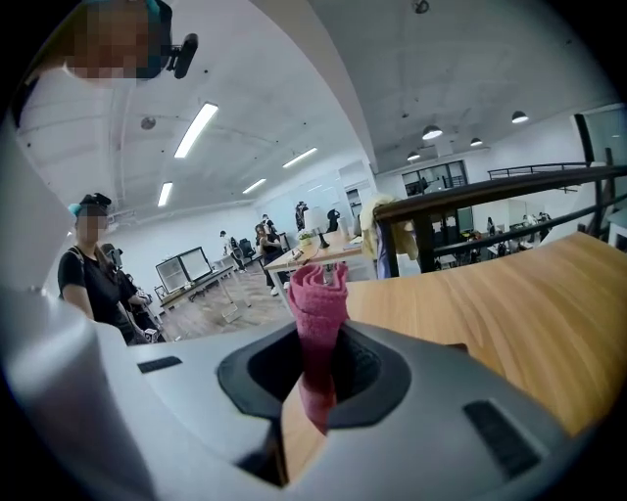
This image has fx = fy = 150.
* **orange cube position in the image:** Not in frame.
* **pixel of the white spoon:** Not in this picture.
